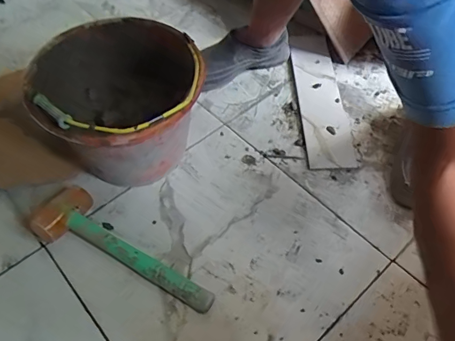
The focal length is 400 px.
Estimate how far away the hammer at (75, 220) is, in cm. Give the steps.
Opposite edges: (33, 212), (214, 294)
Actual size across the line of sight: about 31.5 cm
Size in the image = sqrt((214 - 33)^2 + (294 - 212)^2) = 199 px
Distance = focal length * actual size / size in the image = 400 * 31.5 / 199 = 63.3 cm
